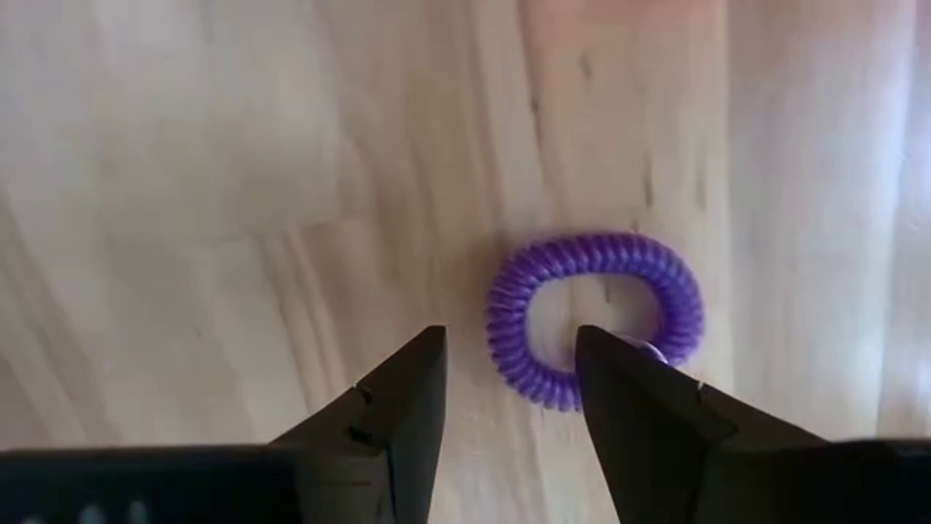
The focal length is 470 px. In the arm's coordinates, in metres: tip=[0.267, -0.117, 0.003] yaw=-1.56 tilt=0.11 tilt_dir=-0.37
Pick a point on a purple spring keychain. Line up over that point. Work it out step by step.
Purple spring keychain: pixel (616, 253)
Going straight down, the gripper lands at: (512, 323)
Offset right in the picture ≈ 0.026 m
Offset up in the picture ≈ 0.019 m
Picture right, in the arm's axes = (cos(yaw), sin(yaw)) = (cos(-1.56), sin(-1.56)) = (0.011, -1.000)
Picture up, in the arm's axes = (-sin(yaw), cos(yaw)) = (1.000, 0.011)
Move = offset right × picture right + offset up × picture up = 0.026 × (0.011, -1.000) + 0.019 × (1.000, 0.011) = (0.019, -0.026) m
Target = tip + move = (0.267, -0.117) + (0.019, -0.026) = (0.286, -0.143) m
Length of the move = √(0.019² + (-0.026)²) = 0.032 m
Lined up to begin with (within 0.02 m)? 0.032 ≥ 0.02, so no
